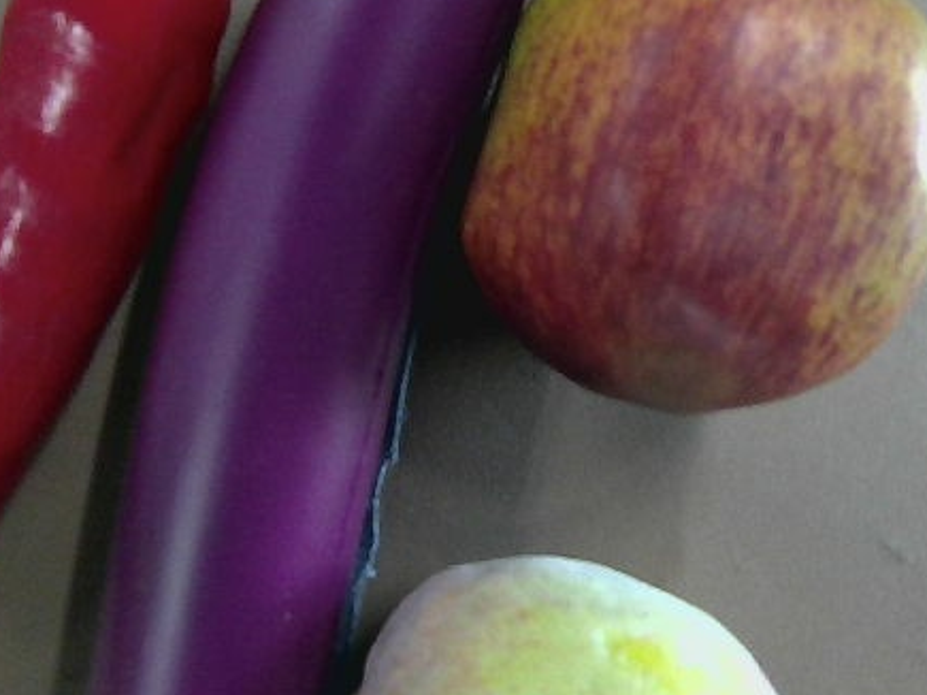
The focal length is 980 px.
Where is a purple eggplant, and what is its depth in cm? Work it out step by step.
Pixel: (384, 18)
Endpoints: (187, 198), (417, 264)
Apparent span = sqrt((417 - 187)^2 + (264 - 198)^2) = 239 px
Physical span ≈ 3.9 cm
Depth = focal length * physical span / apparent span = 980 * 3.9 / 239 = 16.0 cm
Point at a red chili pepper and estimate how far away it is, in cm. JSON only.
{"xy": [120, 7], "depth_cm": 15.7}
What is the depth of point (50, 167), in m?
0.158
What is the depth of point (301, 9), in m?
0.156
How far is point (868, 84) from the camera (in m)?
0.129
